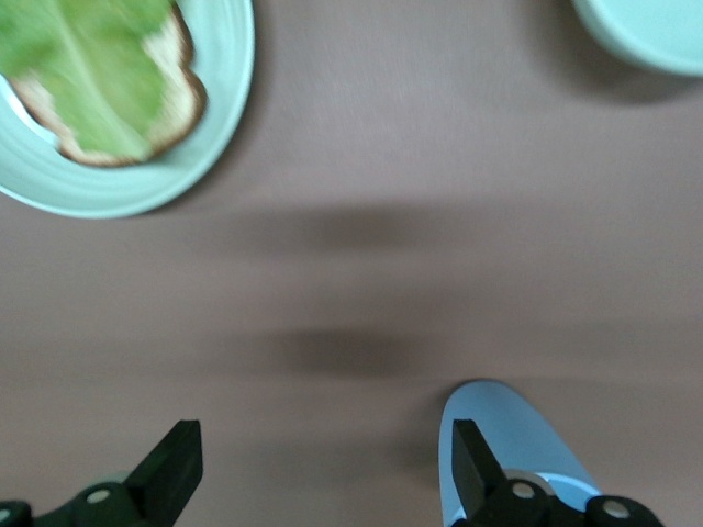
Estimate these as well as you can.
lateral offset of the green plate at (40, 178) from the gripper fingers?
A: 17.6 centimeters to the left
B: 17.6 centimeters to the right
A: 17.6 centimeters to the left
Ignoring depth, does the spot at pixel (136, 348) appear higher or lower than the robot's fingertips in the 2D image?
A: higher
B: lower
A: higher
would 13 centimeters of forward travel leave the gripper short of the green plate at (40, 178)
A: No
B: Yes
A: No
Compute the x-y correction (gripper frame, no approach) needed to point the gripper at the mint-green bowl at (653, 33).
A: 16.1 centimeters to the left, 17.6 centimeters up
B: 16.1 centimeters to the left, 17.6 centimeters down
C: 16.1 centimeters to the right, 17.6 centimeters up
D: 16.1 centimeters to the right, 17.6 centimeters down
C: 16.1 centimeters to the right, 17.6 centimeters up
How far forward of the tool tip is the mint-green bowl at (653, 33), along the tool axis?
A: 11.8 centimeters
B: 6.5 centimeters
B: 6.5 centimeters
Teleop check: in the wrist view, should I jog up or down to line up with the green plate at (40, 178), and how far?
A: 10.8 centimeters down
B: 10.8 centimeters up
B: 10.8 centimeters up
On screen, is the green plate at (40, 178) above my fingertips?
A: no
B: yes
B: yes
